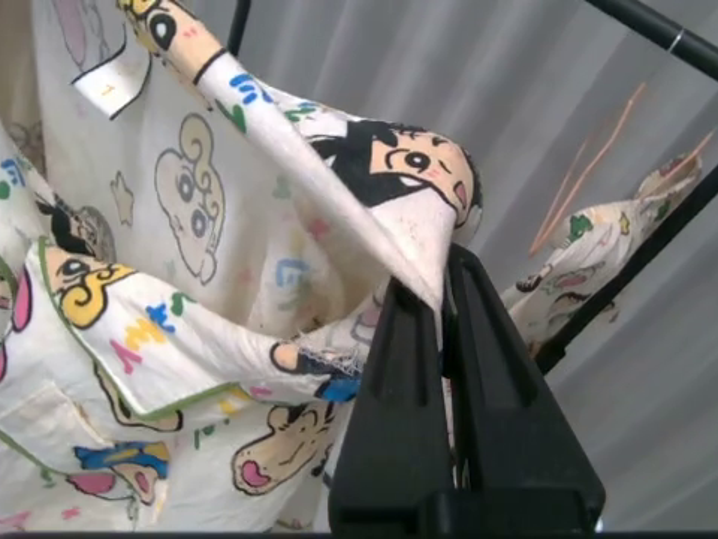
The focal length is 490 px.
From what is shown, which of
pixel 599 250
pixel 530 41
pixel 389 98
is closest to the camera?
pixel 599 250

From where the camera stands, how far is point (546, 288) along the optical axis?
1.472 feet

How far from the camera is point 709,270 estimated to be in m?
1.00

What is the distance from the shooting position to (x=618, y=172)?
3.411 ft

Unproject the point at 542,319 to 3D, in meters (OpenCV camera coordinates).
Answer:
(0.205, 0.056, 0.527)

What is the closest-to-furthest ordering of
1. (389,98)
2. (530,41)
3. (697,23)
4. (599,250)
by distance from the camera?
(599,250)
(697,23)
(530,41)
(389,98)

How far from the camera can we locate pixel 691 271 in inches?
40.01

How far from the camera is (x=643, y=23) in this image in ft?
1.59

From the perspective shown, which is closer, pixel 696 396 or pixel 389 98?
pixel 696 396

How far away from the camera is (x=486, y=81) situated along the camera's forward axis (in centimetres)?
114.7

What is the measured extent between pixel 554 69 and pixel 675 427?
3.014ft

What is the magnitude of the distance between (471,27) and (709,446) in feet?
3.83

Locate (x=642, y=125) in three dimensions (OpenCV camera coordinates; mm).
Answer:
(605, -309, 985)

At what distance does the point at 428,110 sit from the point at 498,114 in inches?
7.61

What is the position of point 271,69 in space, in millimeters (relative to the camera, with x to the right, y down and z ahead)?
(-268, -618, 1512)

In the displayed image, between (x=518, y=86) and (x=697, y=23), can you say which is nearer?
(x=697, y=23)

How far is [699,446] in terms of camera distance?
3.698 ft

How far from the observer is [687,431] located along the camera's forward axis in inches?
44.60

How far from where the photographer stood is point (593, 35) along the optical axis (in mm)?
986

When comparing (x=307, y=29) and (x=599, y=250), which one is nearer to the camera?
(x=599, y=250)

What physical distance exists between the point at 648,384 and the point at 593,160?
1.875ft

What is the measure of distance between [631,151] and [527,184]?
24.2 cm

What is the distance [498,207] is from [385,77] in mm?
468
